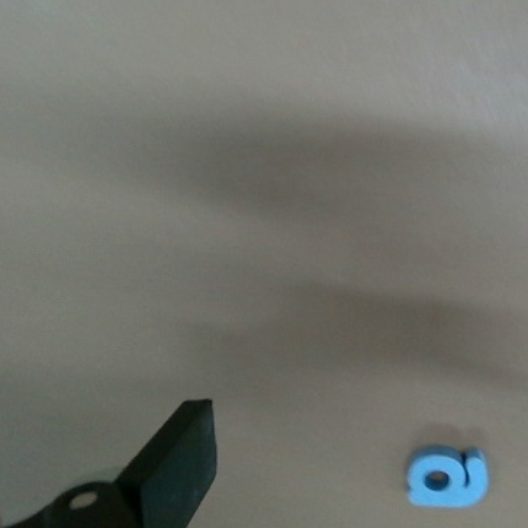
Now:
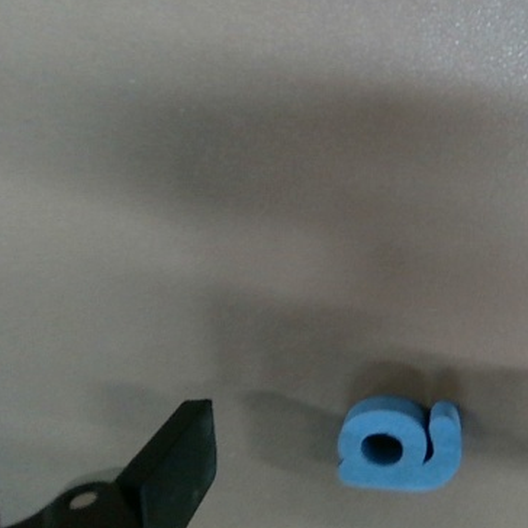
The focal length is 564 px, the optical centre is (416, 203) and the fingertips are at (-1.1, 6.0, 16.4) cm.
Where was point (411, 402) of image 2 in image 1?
[453, 450]
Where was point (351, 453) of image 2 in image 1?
[417, 484]
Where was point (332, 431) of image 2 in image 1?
[402, 470]
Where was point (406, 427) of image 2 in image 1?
[451, 465]
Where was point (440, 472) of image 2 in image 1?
[474, 493]
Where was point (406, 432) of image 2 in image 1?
[452, 469]
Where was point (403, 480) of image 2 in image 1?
[452, 499]
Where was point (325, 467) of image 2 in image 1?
[398, 494]
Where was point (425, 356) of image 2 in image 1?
[460, 420]
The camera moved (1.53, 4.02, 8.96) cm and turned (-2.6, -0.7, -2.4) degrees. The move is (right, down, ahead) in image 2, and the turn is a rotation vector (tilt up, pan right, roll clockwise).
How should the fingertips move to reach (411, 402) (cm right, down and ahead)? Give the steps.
Match in image 1: (453, 450)
Lens distortion: small
Corrected for the turn = (453, 450) rotated by (2.6, 0.7, 2.4) degrees = (450, 422)
Shift in x = 450 − 411 = 39 px
Pixels from centre = 450 − 416 = 34 px
Depth = (focal length × move right − pixels from centre × move ahead) ÷ shift = (564 × 1.53 − 34 × 8.96) ÷ 39 = (862.92 − 304.64) ÷ 39 = 558.28 ÷ 39 = 14.3 cm
Right of the camera = (x − centre x) × depth ÷ focal length = (411 − 416) × 14.3 ÷ 564 = -0.1 cm
Down from the camera = (y − centre y) × depth ÷ focal length = (402 − 203) × 14.3 ÷ 564 = 5.0 cm
From the fingertips = (right, down, depth) − fingertips = (-0.1, 5.0, 14.3) − (-1.1, 6.0, 16.4) = (1.0, -1.0, -2.1) cm
Between the fingers? maybe
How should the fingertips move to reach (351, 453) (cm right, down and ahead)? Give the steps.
Match in image 1: (417, 484)
Lens distortion: small
Corrected for the turn = (417, 484) rotated by (2.6, 0.7, 2.4) degrees = (413, 453)
Shift in x = 413 − 351 = 62 px
Pixels from centre = 413 − 416 = -3 px
Depth = (focal length × move right − pixels from centre × move ahead) ÷ shift = (564 × 1.53 − (-3) × 8.96) ÷ 62 = (862.92 − (-26.88)) ÷ 62 = 889.8 ÷ 62 = 14.4 cm
Right of the camera = (x − centre x) × depth ÷ focal length = (351 − 416) × 14.4 ÷ 564 = -1.7 cm
Down from the camera = (y − centre y) × depth ÷ focal length = (453 − 203) × 14.4 ÷ 564 = 6.4 cm
From the fingertips = (right, down, depth) − fingertips = (-1.7, 6.4, 14.4) − (-1.1, 6.0, 16.4) = (-0.6, 0.4, -2.0) cm
Between the fingers? yes
